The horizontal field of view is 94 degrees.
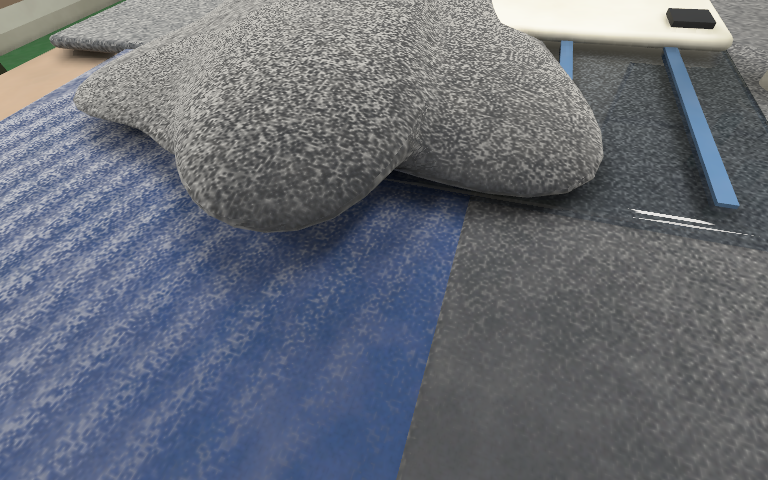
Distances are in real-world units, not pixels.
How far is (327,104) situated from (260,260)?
15.6 centimetres

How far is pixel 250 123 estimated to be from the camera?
31.4 centimetres

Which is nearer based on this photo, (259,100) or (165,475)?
(165,475)

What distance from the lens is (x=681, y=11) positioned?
0.520 meters

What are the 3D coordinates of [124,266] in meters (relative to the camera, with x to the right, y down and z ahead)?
(-0.245, 0.025, 0.342)

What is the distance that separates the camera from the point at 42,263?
0.351 meters

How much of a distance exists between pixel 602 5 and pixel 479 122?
40.8cm

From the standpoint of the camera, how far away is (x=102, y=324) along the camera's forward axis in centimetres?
30.3

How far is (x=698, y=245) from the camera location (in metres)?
0.311

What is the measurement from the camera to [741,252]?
304 mm

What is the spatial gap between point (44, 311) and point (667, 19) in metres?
0.829

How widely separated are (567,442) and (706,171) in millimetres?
295

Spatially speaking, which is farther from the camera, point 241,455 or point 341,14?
point 341,14

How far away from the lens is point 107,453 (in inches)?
9.43

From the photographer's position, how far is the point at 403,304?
11.70 inches

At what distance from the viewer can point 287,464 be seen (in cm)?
22.9

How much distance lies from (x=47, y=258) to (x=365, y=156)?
1.086ft

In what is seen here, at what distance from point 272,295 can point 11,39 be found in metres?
4.270

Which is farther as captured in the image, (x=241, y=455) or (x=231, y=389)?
(x=231, y=389)

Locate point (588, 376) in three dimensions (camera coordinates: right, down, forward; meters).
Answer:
(0.140, 0.093, 0.248)

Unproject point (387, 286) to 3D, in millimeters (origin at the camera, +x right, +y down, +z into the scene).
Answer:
(3, 40, 309)

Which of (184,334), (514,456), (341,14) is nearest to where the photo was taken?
(514,456)

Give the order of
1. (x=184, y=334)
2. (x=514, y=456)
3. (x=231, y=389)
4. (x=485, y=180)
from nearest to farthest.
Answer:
(x=514, y=456) < (x=231, y=389) < (x=184, y=334) < (x=485, y=180)
